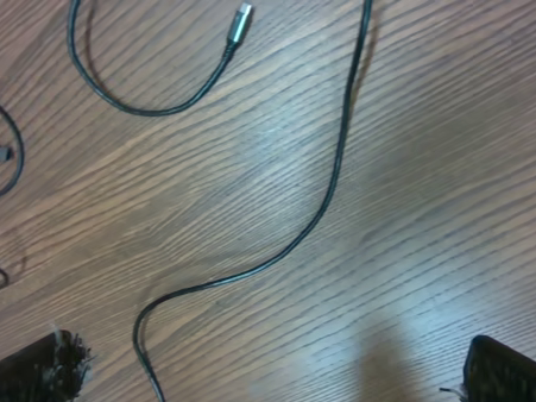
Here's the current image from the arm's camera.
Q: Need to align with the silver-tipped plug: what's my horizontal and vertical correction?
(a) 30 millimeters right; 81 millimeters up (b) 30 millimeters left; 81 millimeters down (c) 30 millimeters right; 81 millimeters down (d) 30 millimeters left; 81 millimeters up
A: d
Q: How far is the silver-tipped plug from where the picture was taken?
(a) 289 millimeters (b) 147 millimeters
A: a
